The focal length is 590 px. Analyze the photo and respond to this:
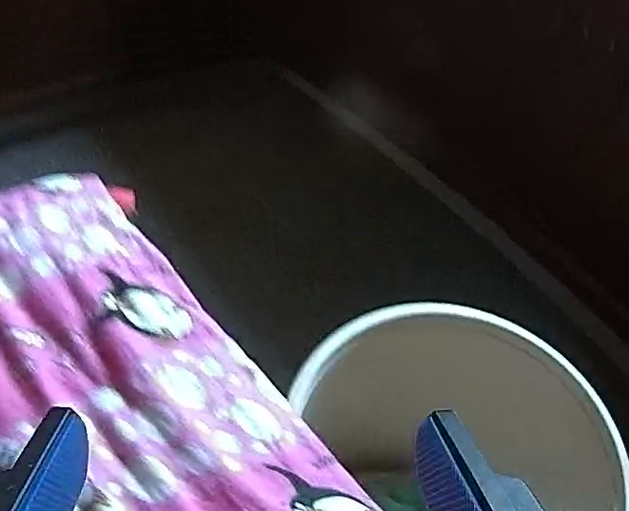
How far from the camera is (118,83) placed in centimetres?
131.2

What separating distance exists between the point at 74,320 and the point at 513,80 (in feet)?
3.21

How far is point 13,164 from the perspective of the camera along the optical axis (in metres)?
1.17

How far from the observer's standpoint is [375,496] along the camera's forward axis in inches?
20.21

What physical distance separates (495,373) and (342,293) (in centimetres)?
61.3

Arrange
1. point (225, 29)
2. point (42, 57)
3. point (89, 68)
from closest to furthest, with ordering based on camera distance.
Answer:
point (42, 57)
point (89, 68)
point (225, 29)

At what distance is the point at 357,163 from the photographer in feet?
4.50

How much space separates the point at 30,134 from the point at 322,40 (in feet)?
2.43

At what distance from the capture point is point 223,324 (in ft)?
3.21

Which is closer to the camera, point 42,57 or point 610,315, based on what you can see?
point 610,315

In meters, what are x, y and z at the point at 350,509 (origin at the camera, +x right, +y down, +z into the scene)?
(0.018, 0.110, 0.239)

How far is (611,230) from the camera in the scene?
0.98 m

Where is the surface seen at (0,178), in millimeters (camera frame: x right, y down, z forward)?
(-674, -174, 1136)

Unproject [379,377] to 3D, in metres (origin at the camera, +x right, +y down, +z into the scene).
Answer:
(0.053, 0.098, 0.468)

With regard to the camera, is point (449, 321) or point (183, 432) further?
point (449, 321)

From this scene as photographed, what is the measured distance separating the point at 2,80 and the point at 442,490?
1.28m

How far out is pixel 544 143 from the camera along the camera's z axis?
40.74 inches

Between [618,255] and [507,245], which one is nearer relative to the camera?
[618,255]

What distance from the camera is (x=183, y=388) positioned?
0.26 m

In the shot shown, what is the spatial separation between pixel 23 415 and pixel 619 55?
97.5 cm

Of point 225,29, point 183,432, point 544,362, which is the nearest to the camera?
point 183,432

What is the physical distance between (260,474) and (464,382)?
0.29 meters

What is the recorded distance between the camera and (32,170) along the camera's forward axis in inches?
46.01
